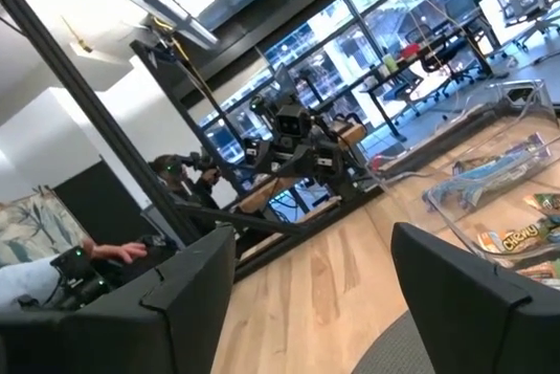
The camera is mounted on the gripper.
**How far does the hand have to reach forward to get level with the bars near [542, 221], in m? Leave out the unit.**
0.201

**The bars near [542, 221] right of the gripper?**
Yes.

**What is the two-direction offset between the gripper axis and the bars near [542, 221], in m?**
right by 0.237; down by 0.095

